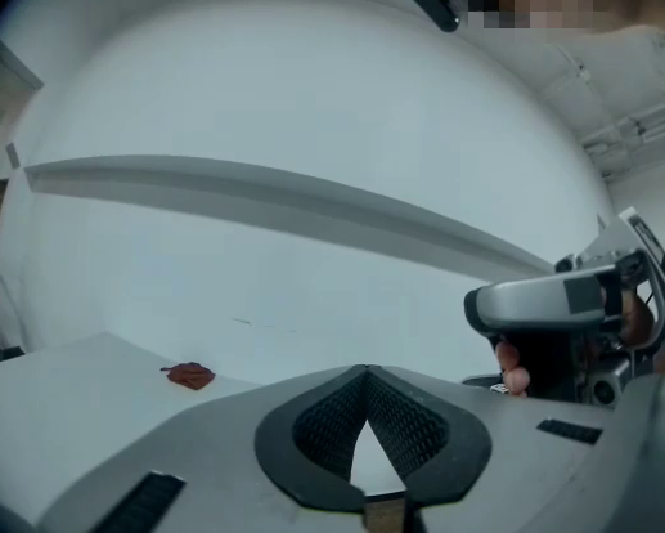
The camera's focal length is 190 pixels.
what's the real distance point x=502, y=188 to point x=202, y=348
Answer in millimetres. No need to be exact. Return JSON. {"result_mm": 1275}
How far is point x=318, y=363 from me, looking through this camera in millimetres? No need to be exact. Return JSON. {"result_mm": 622}
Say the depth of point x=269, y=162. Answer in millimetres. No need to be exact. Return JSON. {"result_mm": 504}
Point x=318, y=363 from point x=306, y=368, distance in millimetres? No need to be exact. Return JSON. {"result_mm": 44}
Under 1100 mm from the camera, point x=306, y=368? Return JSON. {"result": true}
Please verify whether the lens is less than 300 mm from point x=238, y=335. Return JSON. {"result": false}
